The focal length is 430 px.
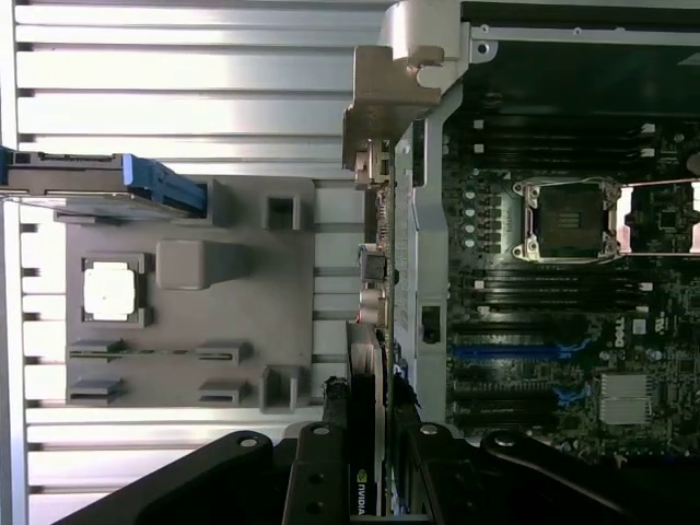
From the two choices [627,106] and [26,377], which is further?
[26,377]

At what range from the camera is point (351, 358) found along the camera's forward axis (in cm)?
15.0

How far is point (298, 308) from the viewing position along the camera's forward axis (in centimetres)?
38.5

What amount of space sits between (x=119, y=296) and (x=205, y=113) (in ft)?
0.58

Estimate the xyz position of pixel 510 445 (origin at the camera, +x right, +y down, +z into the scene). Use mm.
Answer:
(38, 42, 100)

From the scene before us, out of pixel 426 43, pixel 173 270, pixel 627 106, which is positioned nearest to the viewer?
pixel 426 43

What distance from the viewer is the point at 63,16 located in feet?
1.24

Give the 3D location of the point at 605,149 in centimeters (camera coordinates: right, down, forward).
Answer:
(22.4, -10.3, 37.3)

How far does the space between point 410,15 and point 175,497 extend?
0.758ft

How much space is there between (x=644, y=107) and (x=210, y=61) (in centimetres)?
37.4

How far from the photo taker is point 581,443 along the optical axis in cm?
38.4

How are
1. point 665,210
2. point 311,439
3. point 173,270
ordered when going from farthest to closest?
point 665,210, point 173,270, point 311,439

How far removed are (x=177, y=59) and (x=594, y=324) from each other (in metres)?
0.44

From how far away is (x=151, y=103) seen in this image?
1.252 ft

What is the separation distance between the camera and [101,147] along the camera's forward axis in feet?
1.25

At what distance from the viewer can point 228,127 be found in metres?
0.38

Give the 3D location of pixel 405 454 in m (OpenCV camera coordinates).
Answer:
(0.014, 0.047, 0.108)

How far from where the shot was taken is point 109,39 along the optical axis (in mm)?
379

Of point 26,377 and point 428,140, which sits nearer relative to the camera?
point 428,140

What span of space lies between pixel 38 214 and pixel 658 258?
557mm

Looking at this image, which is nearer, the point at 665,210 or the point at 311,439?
the point at 311,439

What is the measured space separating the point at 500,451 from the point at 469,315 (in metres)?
0.29

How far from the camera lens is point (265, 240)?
1.249 ft
